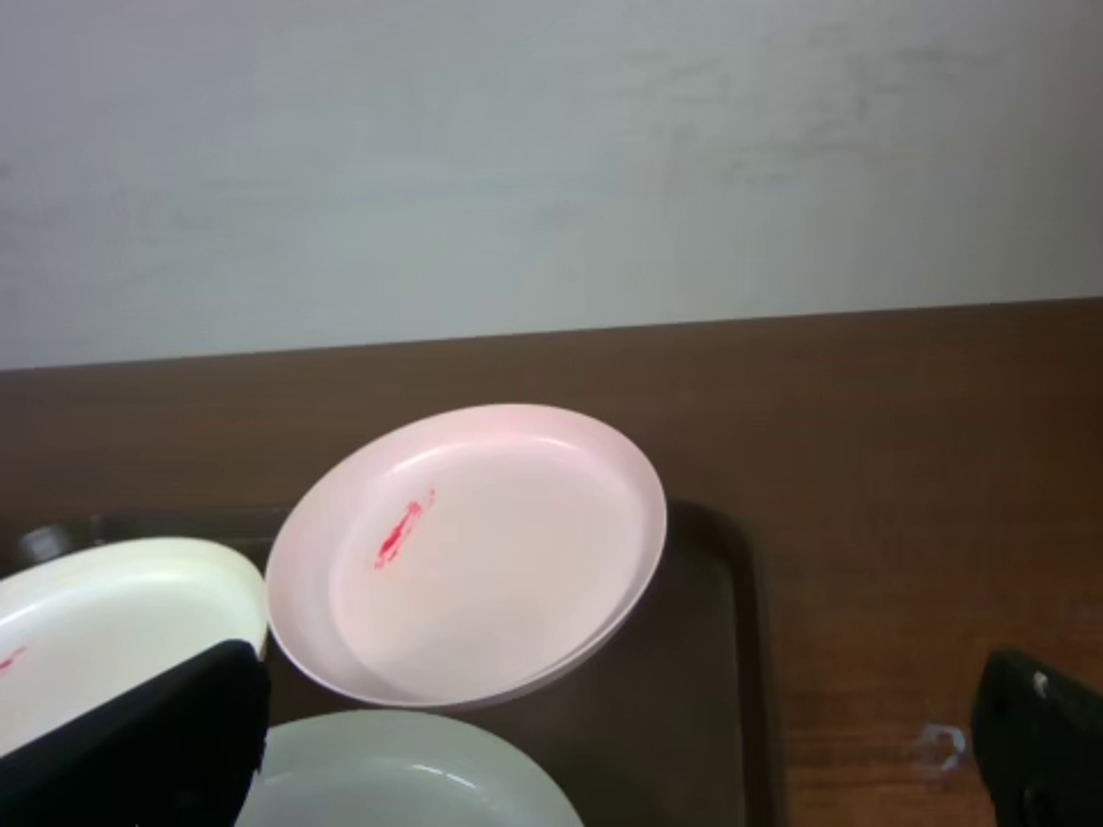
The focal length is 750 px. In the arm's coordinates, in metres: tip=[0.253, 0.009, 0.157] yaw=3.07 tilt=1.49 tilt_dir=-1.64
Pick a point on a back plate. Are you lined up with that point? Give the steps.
Back plate: pixel (472, 552)
Where the gripper would land if lowered straight down: below the picture
Gap right in the picture ≈ -0.088 m
Gap up in the picture ≈ 0.224 m
Picture right, in the arm's axes = (cos(yaw), sin(yaw)) = (cos(3.07), sin(3.07)) = (-0.997, 0.072)
Picture up, in the arm's axes = (-sin(yaw), cos(yaw)) = (-0.072, -0.997)
Move = gap right × picture right + gap up × picture up = -0.088 × (-0.997, 0.072) + 0.224 × (-0.072, -0.997) = (0.072, -0.230) m
New position = tip + move = (0.253, 0.009) + (0.072, -0.230) = (0.325, -0.221) m
Distance to move = √(0.072² + (-0.230)²) = 0.241 m
Lined up (within 0.02 m)? 0.241 ≥ 0.02, so no
